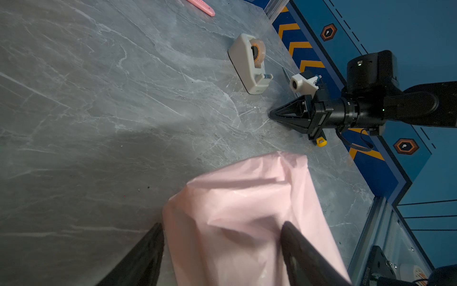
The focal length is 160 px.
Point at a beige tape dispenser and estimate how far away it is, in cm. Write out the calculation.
Position in the image: (246, 51)
Edges: (236, 70), (264, 56)
Size in pixels = sqrt((264 - 236)^2 + (70 - 56)^2) = 31 px
Physical size ≈ 6.5 cm
Depth = focal length * physical size / size in pixels = 160 * 6.5 / 31 = 33.5 cm
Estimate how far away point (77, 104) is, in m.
0.183
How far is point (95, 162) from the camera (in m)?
0.171
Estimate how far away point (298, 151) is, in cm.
36.6
